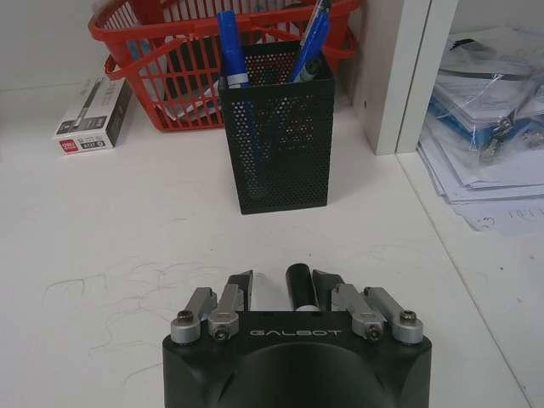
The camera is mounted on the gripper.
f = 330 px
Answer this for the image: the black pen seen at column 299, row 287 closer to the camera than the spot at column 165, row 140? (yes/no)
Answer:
yes
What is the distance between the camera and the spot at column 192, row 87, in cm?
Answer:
The spot at column 192, row 87 sits about 32.7 centimeters away.
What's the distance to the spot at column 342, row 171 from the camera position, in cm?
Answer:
About 30.5 centimeters from the camera.
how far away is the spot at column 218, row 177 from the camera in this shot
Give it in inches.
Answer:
Its depth is about 12.4 inches.
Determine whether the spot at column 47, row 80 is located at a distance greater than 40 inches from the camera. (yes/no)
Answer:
no
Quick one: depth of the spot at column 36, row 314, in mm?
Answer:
It's roughly 228 millimeters from the lens.
